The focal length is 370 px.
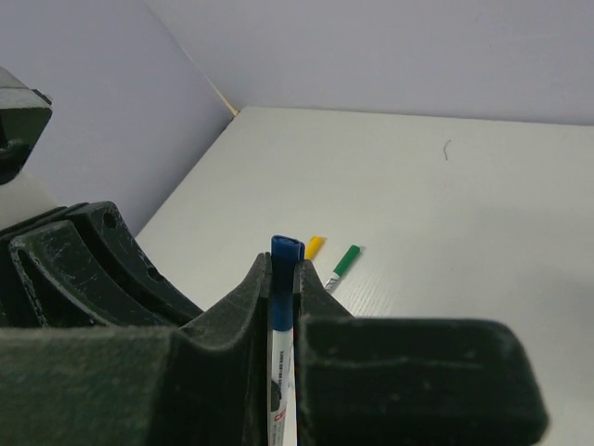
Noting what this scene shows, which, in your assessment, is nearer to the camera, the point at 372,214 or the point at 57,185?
the point at 372,214

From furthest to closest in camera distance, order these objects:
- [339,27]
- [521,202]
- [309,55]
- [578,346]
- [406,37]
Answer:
[309,55], [339,27], [406,37], [521,202], [578,346]

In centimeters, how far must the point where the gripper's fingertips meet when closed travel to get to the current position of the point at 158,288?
7.1

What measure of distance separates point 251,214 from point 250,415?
503mm

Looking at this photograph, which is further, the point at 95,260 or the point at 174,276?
the point at 174,276

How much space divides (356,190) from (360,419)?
479 millimetres

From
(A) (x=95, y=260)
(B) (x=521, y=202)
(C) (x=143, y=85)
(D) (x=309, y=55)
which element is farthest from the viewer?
(C) (x=143, y=85)

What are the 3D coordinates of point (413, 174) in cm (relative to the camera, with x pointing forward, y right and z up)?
(47.0, 14.1, 5.9)

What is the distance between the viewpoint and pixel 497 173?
16.28 inches

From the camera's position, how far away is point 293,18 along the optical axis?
50.5 centimetres

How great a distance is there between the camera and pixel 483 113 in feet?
1.53

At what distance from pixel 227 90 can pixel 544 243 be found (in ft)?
2.15

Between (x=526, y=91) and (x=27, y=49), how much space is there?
0.71 m

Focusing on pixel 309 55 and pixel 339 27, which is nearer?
pixel 339 27

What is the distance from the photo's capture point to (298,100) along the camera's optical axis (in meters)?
0.67

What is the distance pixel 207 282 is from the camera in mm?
531

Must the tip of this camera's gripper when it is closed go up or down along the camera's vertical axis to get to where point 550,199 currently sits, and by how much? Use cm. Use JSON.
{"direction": "up", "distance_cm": 3.8}

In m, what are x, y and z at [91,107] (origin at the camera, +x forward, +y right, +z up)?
(0.643, -0.378, 0.201)

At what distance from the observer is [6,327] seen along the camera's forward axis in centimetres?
12.7

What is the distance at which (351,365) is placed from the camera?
3.2 cm

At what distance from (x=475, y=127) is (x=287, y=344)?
41.7 centimetres

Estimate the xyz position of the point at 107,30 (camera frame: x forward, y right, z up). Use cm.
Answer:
(63.1, -34.4, 33.2)

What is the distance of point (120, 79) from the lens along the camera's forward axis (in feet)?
2.18

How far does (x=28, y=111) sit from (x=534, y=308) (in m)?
0.38

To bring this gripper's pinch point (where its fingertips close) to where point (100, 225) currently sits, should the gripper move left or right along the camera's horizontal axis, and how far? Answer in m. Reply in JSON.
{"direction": "left", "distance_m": 0.088}

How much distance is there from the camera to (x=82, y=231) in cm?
15.7

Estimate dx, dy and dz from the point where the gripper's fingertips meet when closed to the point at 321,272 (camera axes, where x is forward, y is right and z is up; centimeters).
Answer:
(30.0, 2.5, -4.7)
